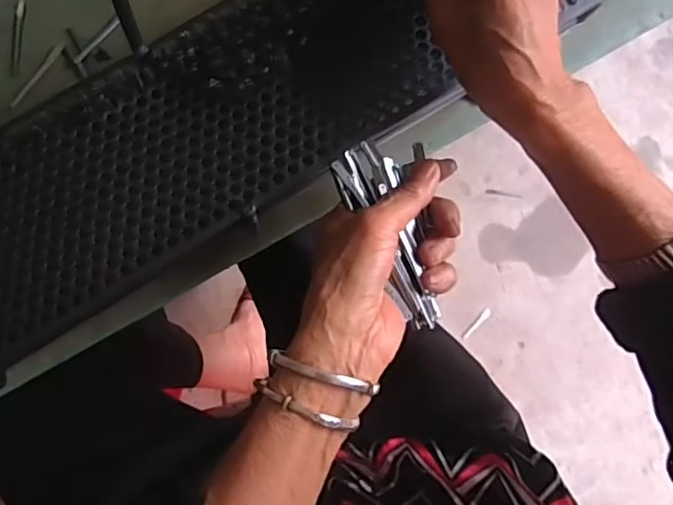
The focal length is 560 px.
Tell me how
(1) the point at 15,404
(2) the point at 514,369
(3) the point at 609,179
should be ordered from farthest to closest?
1. (2) the point at 514,369
2. (1) the point at 15,404
3. (3) the point at 609,179

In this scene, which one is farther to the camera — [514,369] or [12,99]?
[514,369]

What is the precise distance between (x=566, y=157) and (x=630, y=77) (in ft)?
3.313

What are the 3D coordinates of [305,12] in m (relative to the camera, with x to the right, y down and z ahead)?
(-0.022, -0.166, 0.369)

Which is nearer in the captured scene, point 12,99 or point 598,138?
point 598,138

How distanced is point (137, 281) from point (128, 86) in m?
0.136

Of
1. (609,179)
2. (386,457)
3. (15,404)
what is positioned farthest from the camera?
(15,404)

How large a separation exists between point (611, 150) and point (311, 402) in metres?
0.219

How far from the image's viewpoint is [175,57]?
350mm

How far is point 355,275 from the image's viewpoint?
0.996 ft

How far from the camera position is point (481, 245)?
43.92 inches

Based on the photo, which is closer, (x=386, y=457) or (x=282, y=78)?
(x=282, y=78)

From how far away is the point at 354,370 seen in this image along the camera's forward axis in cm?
30.2

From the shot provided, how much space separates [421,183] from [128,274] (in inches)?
7.68

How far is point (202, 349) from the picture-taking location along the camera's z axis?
0.746m

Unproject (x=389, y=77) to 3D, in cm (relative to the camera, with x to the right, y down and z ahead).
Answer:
(3.5, -12.2, 38.6)

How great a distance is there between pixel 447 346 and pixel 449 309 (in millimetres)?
589

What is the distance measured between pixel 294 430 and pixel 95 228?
18.2 cm

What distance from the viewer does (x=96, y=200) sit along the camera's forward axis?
1.163ft

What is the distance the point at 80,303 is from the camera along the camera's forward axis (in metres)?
0.350

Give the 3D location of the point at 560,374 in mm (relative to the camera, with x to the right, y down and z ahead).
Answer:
(383, 207, 1097)

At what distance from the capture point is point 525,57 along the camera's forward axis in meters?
0.319

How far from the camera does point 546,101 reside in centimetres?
33.0
